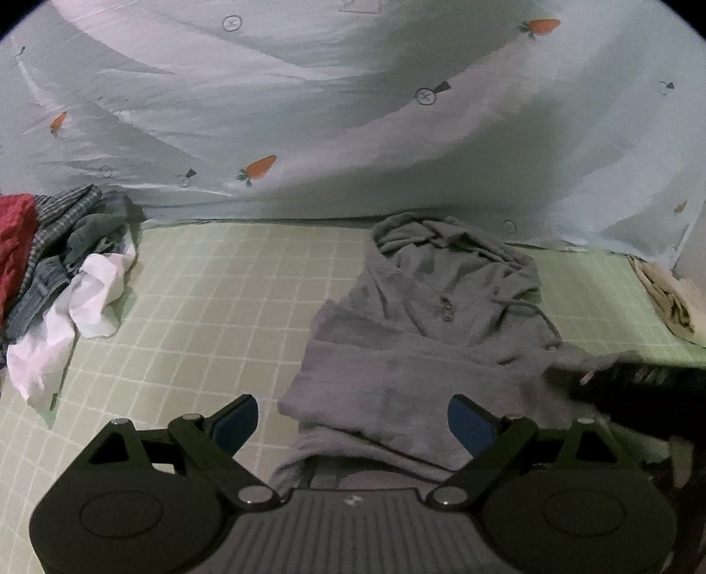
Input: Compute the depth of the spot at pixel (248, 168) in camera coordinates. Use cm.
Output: Maybe 44.7cm.
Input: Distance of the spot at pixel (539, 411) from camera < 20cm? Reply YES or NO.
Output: NO.
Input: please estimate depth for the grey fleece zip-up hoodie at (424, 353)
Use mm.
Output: Around 324mm.
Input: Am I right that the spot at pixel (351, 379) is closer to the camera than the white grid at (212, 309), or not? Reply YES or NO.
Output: YES.
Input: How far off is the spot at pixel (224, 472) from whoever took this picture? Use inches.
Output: Estimated at 2.6in.
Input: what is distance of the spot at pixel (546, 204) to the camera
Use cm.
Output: Depth: 47.8cm.
